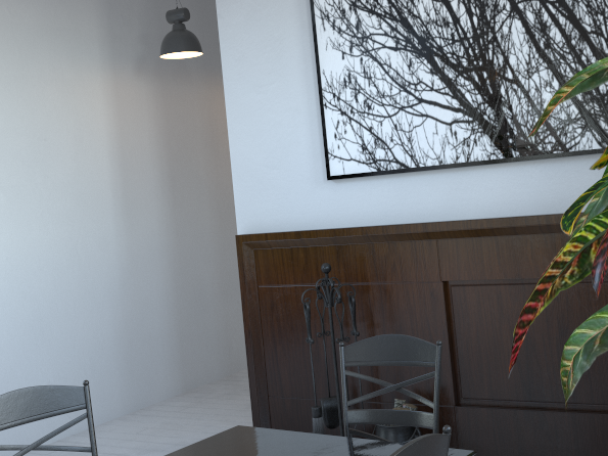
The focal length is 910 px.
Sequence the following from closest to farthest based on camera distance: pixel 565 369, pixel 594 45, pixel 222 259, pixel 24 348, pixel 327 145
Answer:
pixel 565 369, pixel 594 45, pixel 327 145, pixel 24 348, pixel 222 259

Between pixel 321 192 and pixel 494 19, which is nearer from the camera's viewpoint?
pixel 494 19

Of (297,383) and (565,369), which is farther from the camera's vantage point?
(297,383)

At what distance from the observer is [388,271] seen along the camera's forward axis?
495 cm

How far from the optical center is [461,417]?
4.81m

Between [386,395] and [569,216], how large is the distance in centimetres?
229

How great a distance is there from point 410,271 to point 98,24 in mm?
3063

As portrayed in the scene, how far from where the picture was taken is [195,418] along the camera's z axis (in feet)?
20.2

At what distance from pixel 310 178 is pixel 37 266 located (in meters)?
1.94

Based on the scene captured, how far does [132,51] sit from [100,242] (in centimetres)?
146

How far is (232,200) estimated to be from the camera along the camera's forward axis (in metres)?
7.64

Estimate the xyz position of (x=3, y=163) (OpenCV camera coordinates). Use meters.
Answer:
(-1.88, -0.41, 5.67)

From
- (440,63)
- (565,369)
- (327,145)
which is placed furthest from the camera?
(327,145)

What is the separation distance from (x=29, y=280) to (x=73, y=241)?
0.44m

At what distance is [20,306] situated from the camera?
575 centimetres

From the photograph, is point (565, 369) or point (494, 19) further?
point (494, 19)

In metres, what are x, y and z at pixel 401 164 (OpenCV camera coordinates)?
(0.52, -0.34, 4.85)

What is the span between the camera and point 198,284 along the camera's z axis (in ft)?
23.7

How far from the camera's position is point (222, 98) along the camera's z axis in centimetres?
759

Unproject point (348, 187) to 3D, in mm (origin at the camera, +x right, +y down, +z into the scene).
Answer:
(252, -228, 5075)

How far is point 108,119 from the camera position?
6.46 meters

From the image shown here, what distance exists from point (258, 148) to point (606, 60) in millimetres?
2838

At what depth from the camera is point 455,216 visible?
4746mm
